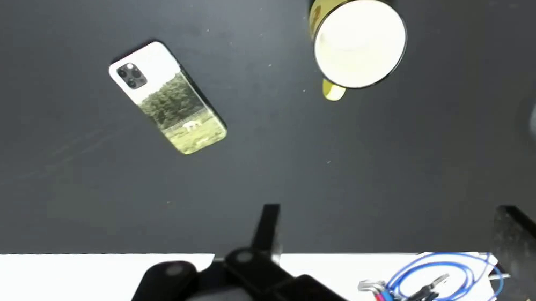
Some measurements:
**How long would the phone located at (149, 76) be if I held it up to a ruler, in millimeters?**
146 millimeters end to end.

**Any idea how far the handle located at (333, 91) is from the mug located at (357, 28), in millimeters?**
Just about 81 millimeters.

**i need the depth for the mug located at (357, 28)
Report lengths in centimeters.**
Maybe 38.3 centimeters.

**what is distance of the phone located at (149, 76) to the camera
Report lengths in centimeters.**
About 47.3 centimeters.

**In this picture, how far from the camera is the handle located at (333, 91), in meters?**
Maybe 0.444 meters.

